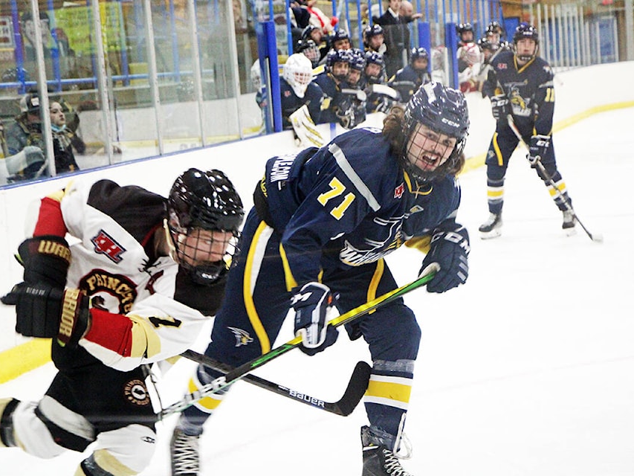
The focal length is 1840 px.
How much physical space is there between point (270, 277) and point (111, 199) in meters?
0.75

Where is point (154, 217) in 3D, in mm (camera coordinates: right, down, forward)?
(-302, -38, 3428)

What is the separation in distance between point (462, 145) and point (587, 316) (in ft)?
9.57

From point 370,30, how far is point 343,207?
10.1m

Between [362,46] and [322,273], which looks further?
[362,46]

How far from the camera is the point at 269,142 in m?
9.94

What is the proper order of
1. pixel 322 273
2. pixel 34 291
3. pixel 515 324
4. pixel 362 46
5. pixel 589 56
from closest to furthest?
pixel 34 291, pixel 322 273, pixel 515 324, pixel 362 46, pixel 589 56

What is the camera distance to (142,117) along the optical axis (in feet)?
25.7

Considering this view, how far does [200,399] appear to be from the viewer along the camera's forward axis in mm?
4099

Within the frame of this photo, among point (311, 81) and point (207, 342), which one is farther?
point (311, 81)

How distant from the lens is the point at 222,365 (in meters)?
4.06

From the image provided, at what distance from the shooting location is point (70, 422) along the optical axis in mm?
3304

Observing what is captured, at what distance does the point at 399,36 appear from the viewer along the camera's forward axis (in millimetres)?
14254

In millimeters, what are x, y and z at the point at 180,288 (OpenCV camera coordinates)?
(-249, 93, 3345)

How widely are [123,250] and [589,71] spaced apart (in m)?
20.6

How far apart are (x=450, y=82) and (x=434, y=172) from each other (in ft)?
39.4

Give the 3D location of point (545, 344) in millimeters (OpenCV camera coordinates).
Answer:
(759, 355, 6109)

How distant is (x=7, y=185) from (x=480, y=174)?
17.3 feet

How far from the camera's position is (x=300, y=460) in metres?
4.33

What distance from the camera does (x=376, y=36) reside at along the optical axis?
1364 cm

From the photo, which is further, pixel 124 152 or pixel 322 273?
pixel 124 152

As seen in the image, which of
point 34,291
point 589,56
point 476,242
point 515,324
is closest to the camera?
point 34,291

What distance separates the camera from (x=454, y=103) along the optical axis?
384cm
